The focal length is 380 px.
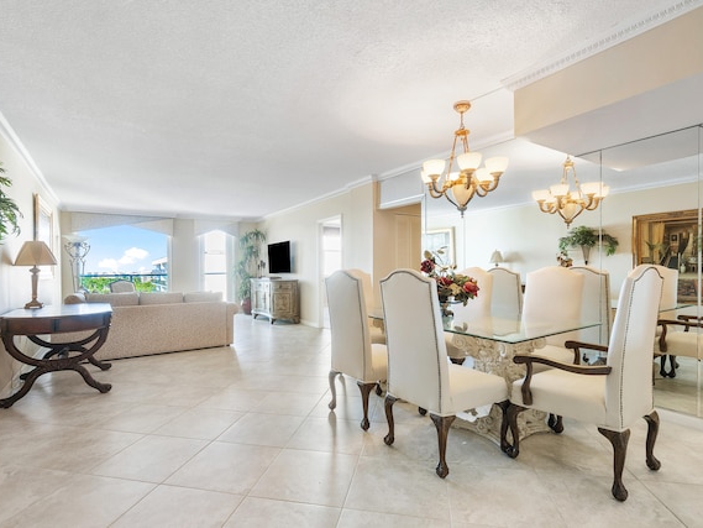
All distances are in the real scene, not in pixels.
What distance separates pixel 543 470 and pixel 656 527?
51 cm

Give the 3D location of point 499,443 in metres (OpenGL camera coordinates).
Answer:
(0.91, -1.10, -2.39)

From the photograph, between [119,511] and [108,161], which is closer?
[119,511]

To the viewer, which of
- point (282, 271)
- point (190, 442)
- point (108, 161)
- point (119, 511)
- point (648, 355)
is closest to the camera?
point (119, 511)

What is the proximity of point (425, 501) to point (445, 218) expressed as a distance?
336 centimetres

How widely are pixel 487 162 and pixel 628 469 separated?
6.92 feet

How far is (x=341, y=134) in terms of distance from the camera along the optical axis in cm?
362

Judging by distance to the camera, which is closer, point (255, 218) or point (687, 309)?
point (687, 309)

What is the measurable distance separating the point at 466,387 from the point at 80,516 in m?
1.93

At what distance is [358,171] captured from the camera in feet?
16.6

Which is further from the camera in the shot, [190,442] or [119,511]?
[190,442]

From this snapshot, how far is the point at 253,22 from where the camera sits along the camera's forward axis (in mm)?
1972

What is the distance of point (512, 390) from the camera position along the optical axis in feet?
7.39

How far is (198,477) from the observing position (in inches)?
77.8

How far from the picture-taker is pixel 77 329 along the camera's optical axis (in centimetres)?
316

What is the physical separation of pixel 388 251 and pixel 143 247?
5.91 metres

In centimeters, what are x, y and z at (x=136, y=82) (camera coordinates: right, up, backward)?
(-145, 123, -254)

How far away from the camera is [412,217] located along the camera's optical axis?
18.8 ft

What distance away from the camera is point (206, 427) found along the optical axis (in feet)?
8.56

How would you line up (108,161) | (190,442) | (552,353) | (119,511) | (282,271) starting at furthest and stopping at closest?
1. (282,271)
2. (108,161)
3. (552,353)
4. (190,442)
5. (119,511)

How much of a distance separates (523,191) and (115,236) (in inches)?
314

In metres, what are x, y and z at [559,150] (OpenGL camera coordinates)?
(1.64, 0.90, -3.11)

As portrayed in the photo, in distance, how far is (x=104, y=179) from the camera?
524 cm
